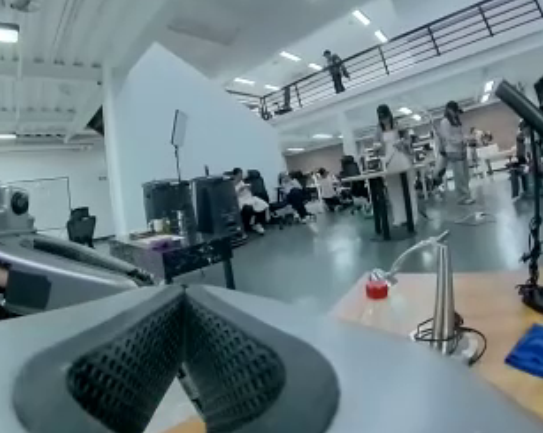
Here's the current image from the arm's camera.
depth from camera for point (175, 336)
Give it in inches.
approx. 4.0in
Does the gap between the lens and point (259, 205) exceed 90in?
yes
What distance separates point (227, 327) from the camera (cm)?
approx. 9.0cm
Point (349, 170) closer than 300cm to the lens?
no
